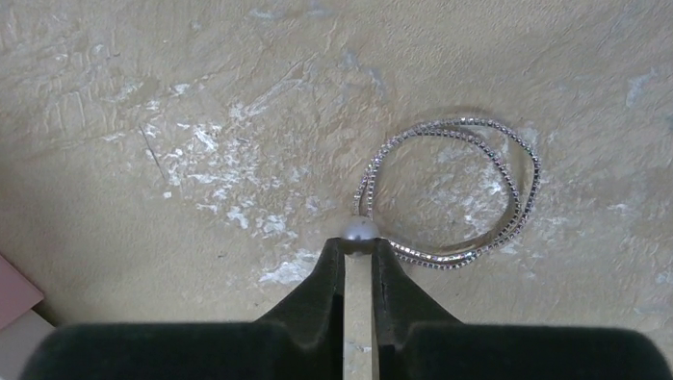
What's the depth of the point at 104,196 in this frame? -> Looks like 6.5 in.
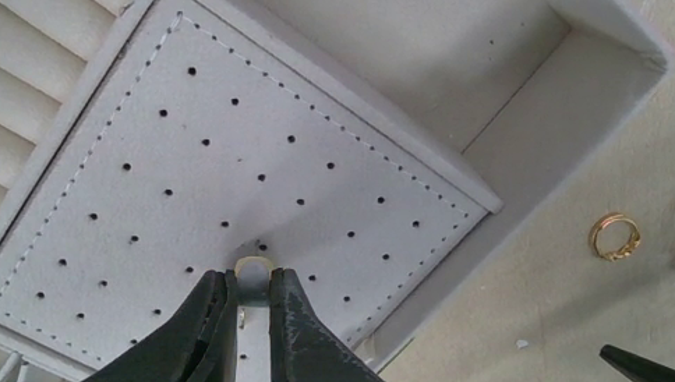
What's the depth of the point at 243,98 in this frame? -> Looks like 5.4 in.
